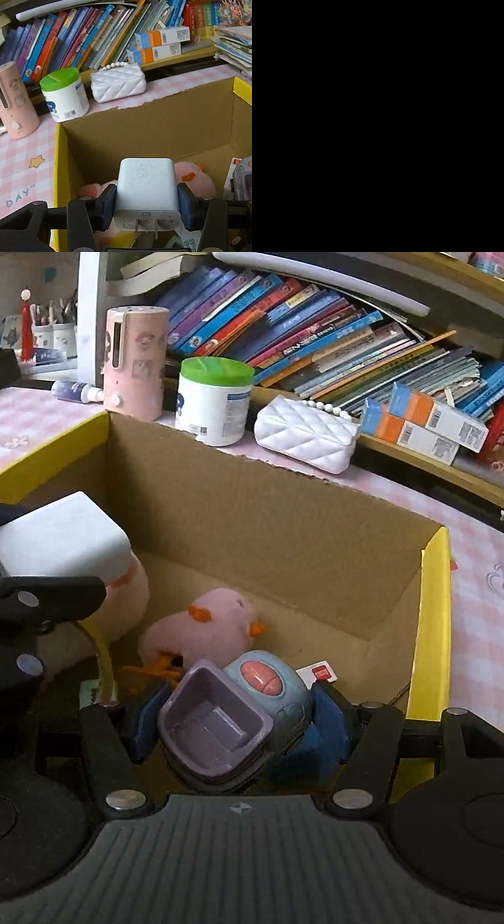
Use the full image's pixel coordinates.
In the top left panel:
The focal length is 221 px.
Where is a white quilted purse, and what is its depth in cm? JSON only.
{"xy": [118, 82], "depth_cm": 47.8}
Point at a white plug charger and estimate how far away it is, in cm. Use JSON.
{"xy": [146, 185], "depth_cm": 13.9}
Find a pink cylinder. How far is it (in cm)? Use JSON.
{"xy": [11, 100], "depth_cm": 39.6}
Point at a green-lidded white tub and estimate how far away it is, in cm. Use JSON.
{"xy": [64, 94], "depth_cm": 42.3}
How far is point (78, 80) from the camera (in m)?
0.438
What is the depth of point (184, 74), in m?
0.587
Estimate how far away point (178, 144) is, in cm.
30.5
